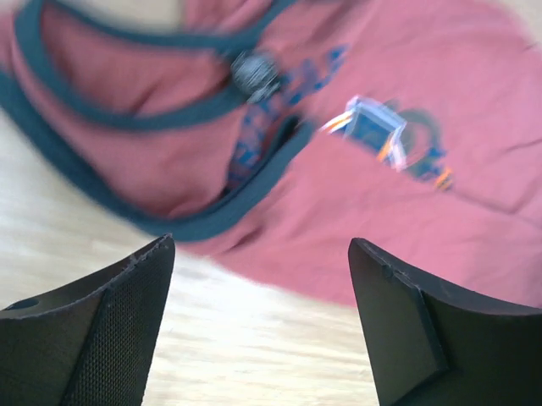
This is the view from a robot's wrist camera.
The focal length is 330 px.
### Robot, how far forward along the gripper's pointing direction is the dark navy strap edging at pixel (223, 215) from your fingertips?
2.5 in.

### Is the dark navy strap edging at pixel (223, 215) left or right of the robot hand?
Left.

